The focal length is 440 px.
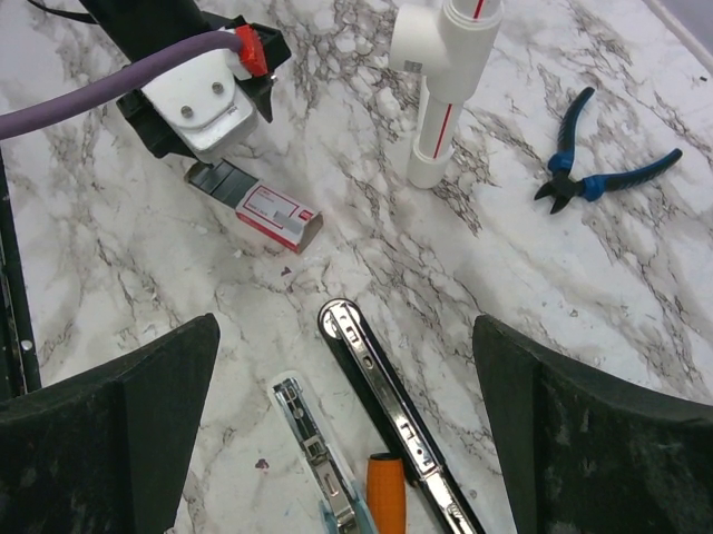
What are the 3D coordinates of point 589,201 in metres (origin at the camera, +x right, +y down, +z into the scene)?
(0.214, -0.064, 0.403)

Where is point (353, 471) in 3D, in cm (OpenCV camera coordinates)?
(-0.5, 14.8, 32.0)

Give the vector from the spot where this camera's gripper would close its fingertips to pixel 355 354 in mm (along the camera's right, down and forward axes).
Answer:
(3, 43, 174)

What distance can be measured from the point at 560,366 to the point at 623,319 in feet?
1.056

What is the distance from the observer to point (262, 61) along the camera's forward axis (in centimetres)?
22.0

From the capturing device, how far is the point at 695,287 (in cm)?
37.5

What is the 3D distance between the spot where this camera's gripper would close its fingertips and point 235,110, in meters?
0.142

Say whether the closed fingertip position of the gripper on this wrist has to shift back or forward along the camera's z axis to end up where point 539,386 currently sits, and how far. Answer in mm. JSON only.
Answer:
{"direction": "back", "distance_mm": 55}

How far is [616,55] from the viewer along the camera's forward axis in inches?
18.54

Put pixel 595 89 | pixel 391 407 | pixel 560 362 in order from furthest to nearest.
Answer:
pixel 595 89 > pixel 391 407 > pixel 560 362

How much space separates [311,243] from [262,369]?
0.116 meters

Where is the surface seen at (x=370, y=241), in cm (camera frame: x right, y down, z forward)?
(0.9, -2.5, 38.6)

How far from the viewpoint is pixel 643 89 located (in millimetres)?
454

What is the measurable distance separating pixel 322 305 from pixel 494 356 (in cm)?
25.0

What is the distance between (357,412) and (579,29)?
0.478 metres

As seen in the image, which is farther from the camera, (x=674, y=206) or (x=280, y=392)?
(x=674, y=206)

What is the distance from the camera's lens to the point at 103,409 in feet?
0.277

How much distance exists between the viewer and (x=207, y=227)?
1.278 feet

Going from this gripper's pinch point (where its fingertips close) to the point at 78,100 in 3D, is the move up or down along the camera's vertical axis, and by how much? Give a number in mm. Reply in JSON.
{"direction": "up", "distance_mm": 94}

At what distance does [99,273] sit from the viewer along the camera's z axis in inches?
14.68

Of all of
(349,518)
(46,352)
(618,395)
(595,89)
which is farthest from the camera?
(595,89)

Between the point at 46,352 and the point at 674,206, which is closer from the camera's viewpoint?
the point at 46,352

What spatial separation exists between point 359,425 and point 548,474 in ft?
0.841

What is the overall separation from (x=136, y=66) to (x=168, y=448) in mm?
173

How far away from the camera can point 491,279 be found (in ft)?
1.231

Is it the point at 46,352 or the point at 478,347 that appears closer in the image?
the point at 478,347

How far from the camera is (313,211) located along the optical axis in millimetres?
375
